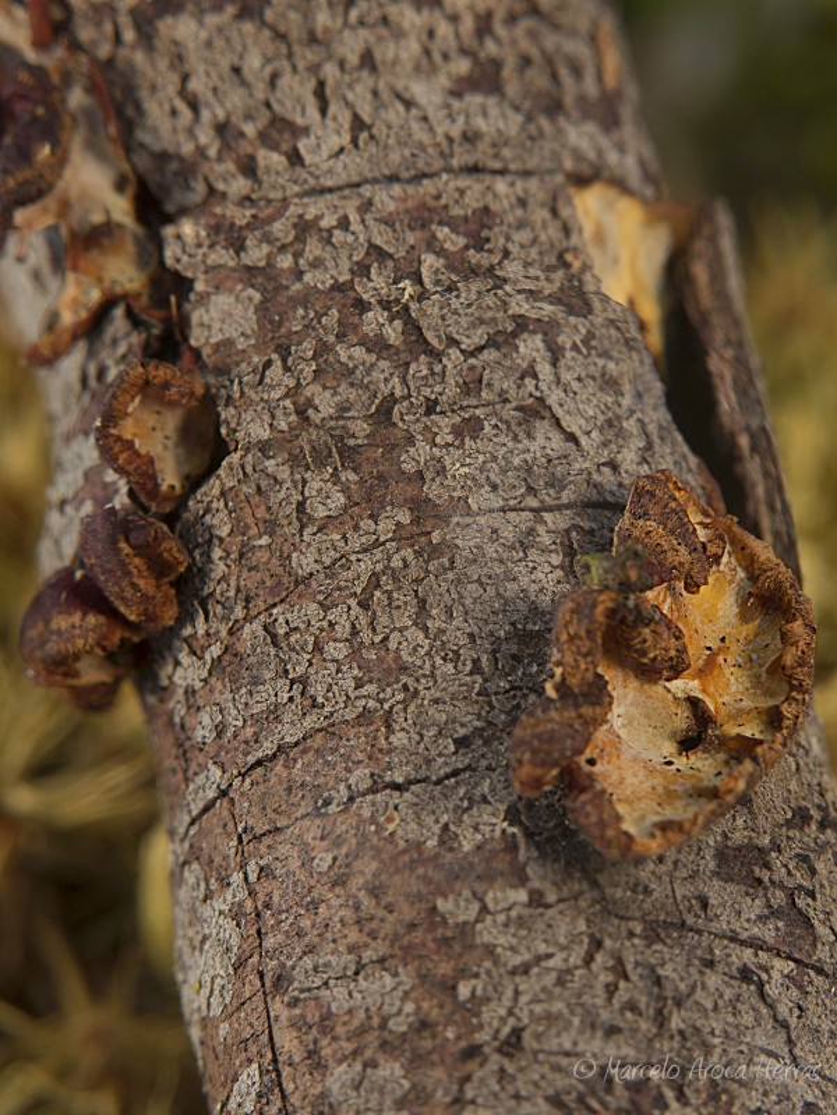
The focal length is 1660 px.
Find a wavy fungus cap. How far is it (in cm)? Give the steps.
Pixel: (670, 679)
Endpoints: (597, 846), (737, 523)
Size in the image = √((737 - 597)² + (846 - 523)²) = 352 px
Actual size ≈ 2.6 cm
Depth = focal length × actual size / size in the image = 1660 × 2.6 / 352 = 12.3 cm
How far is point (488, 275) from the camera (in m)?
0.142
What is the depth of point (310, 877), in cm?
12.4
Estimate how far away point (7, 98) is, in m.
0.145
